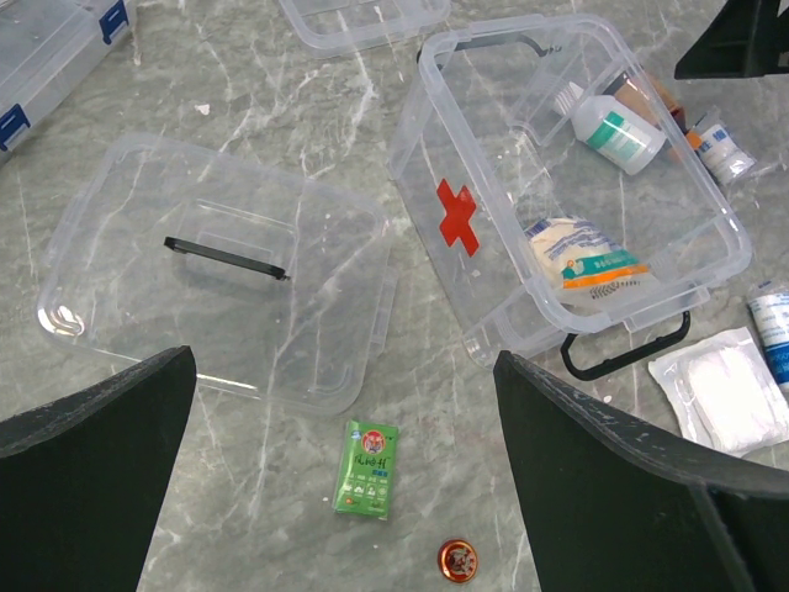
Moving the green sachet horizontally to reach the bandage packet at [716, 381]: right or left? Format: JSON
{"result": "right"}

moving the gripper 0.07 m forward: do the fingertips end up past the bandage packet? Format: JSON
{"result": false}

